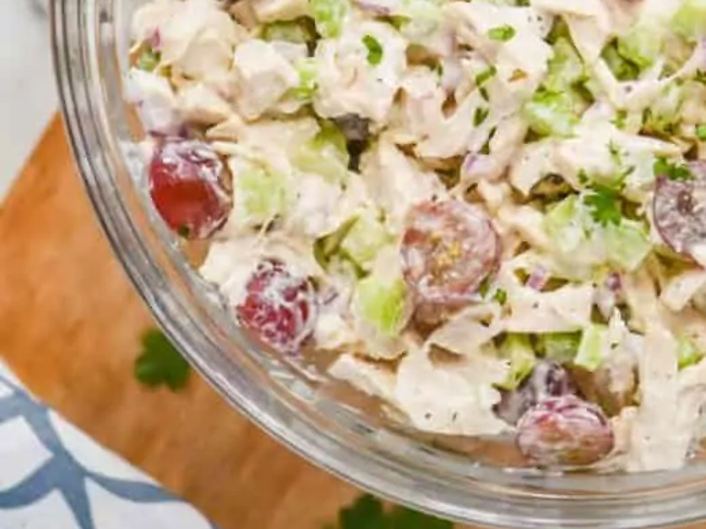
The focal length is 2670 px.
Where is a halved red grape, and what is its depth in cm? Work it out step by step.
Location: (447, 254)
Endpoints: (433, 318), (458, 200)
Span in the image = sqrt((458 - 433)^2 + (318 - 200)^2) = 121 px
True span ≈ 2.3 cm
Depth = focal length * true span / span in the image = 2670 * 2.3 / 121 = 50.8 cm
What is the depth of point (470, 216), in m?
0.517
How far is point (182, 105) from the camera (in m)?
0.527
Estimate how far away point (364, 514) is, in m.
0.582
